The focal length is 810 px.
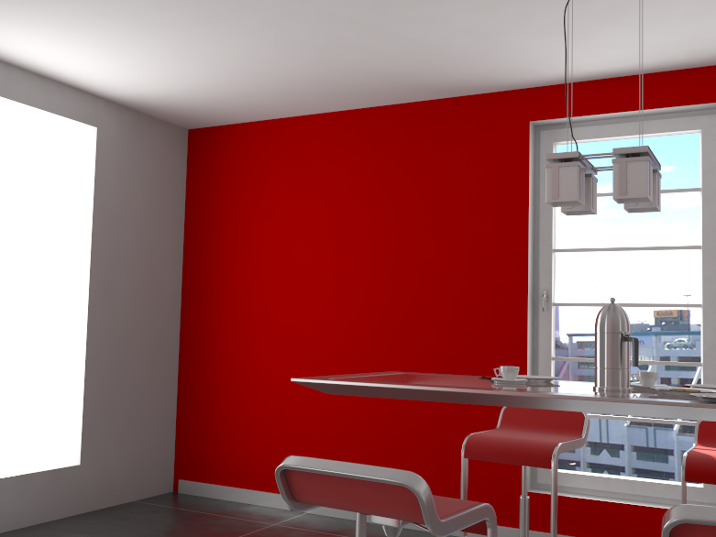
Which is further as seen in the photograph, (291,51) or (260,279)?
(260,279)

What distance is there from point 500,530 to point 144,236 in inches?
115

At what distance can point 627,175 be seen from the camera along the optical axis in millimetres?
2460

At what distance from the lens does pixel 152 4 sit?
3.62 m

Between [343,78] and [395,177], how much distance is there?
0.76 meters

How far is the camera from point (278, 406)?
5346 millimetres

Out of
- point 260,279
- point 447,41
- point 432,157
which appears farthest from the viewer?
point 260,279

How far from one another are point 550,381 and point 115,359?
3191mm

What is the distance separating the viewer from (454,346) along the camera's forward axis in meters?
4.84

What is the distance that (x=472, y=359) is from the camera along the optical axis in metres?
4.78

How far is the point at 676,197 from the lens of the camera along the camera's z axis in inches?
176

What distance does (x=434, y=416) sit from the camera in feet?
15.9

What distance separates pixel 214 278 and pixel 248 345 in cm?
56

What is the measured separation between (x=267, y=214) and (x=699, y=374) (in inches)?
111

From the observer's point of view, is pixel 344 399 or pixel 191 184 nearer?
pixel 344 399

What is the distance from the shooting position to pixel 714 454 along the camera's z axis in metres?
3.07

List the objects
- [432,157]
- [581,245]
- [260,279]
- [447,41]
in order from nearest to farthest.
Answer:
[447,41], [581,245], [432,157], [260,279]

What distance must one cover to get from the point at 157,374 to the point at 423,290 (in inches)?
77.4

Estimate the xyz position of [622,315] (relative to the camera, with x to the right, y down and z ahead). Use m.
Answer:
(0.81, 0.14, 2.53)

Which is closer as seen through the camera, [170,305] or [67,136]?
[67,136]

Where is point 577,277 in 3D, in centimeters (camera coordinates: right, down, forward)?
(124, 5, 468)

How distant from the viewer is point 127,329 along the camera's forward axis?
208 inches

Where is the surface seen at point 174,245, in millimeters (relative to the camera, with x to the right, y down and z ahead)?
(-1304, -166, 5730)
